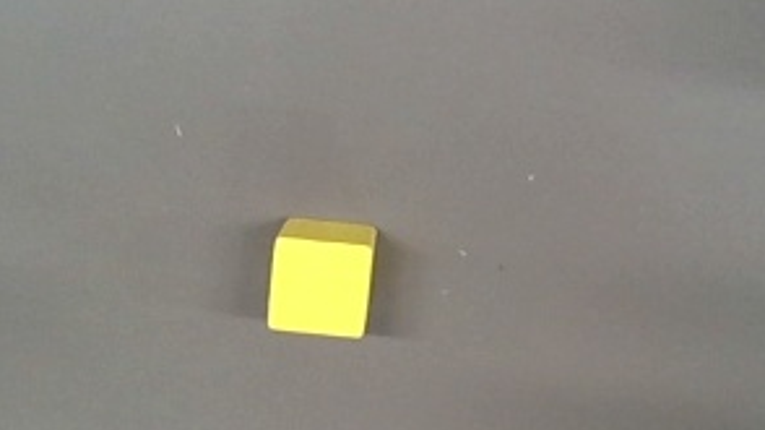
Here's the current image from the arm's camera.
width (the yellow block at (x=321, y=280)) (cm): 5.3
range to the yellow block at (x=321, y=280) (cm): 51.4
